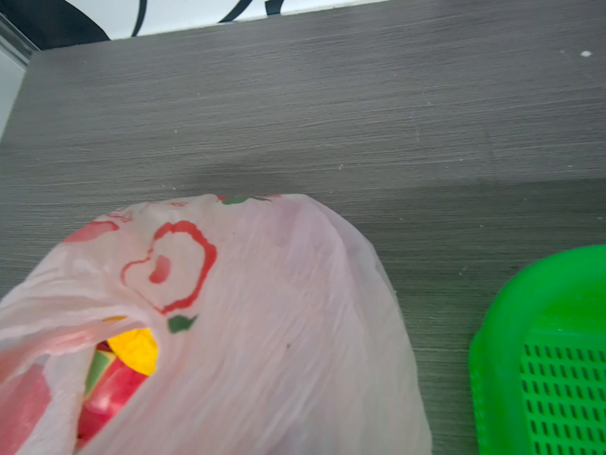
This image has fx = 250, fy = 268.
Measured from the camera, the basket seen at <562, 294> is 13 centimeters away.
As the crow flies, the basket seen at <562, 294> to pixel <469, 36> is 28 centimeters.
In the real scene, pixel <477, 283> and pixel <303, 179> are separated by 18 centimeters, point to point.
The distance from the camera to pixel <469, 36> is 30 centimeters.
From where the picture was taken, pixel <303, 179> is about 27 centimeters away.
